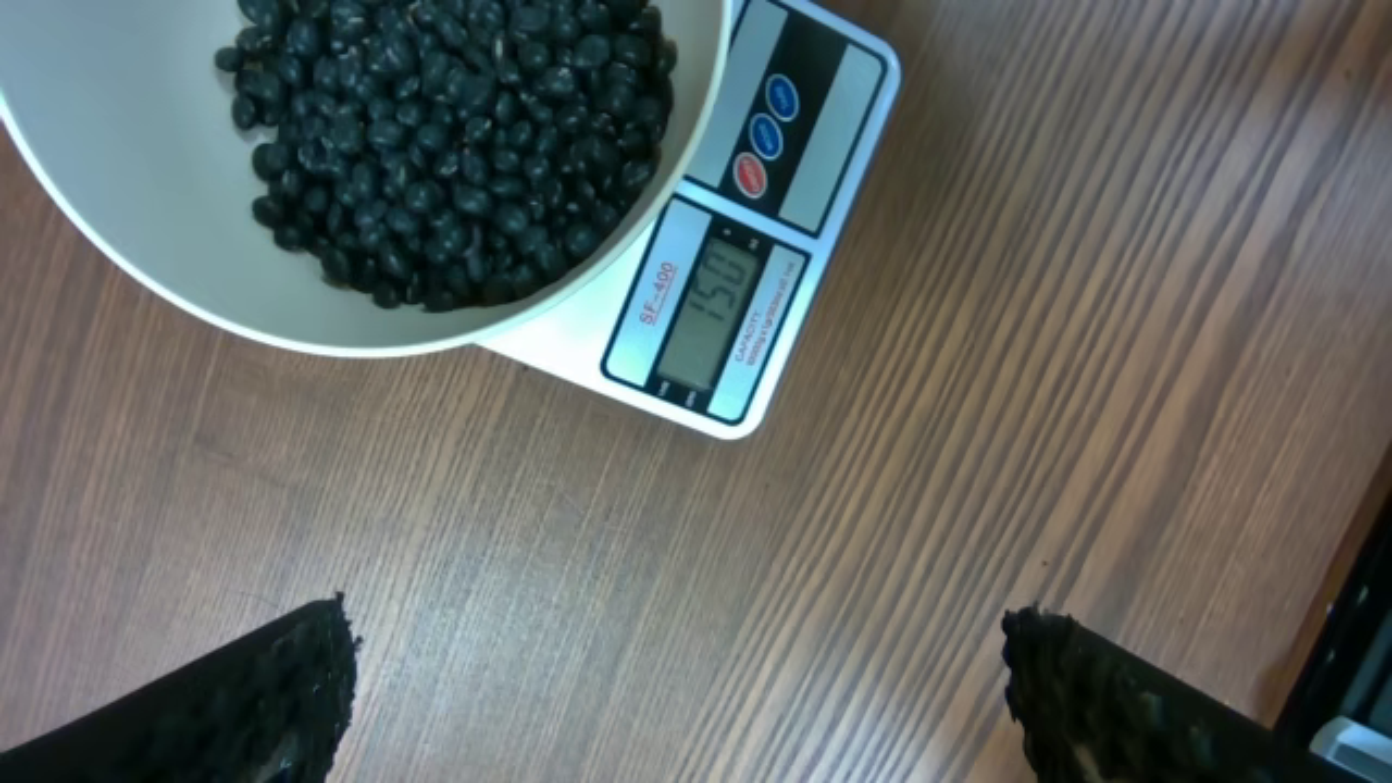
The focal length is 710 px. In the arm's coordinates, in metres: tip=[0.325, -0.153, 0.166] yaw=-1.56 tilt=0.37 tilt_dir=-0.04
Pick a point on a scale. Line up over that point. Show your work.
Scale: at (703, 296)
Going straight down, the gripper lands at: (687, 439)
Error right in the picture ≈ 0.006 m
Error up in the picture ≈ 0.054 m
Picture right, in the arm's axes = (cos(yaw), sin(yaw)) = (cos(-1.56), sin(-1.56)) = (0.011, -1.000)
Picture up, in the arm's axes = (-sin(yaw), cos(yaw)) = (1.000, 0.011)
Move = error right × picture right + error up × picture up = 0.006 × (0.011, -1.000) + 0.054 × (1.000, 0.011) = (0.054, -0.005) m
Target = tip + move = (0.325, -0.153) + (0.054, -0.005) = (0.379, -0.158) m
Length of the move = √(0.054² + (-0.005)²) = 0.054 m
Lined up before the move (within 0.02 m)? 0.054 ≥ 0.02, so no
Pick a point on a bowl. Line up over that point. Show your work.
Bowl: at (114, 88)
Going straight down, the gripper lands at: (687, 439)
Error right in the picture ≈ -0.150 m
Error up in the picture ≈ 0.105 m
Picture right, in the arm's axes = (cos(yaw), sin(yaw)) = (cos(-1.56), sin(-1.56)) = (0.011, -1.000)
Picture up, in the arm's axes = (-sin(yaw), cos(yaw)) = (1.000, 0.011)
Move = error right × picture right + error up × picture up = -0.150 × (0.011, -1.000) + 0.105 × (1.000, 0.011) = (0.103, 0.151) m
Target = tip + move = (0.325, -0.153) + (0.103, 0.151) = (0.428, -0.002) m
Length of the move = √(0.103² + 0.151²) = 0.183 m
Lined up before the move (within 0.02 m)? 0.183 ≥ 0.02, so no
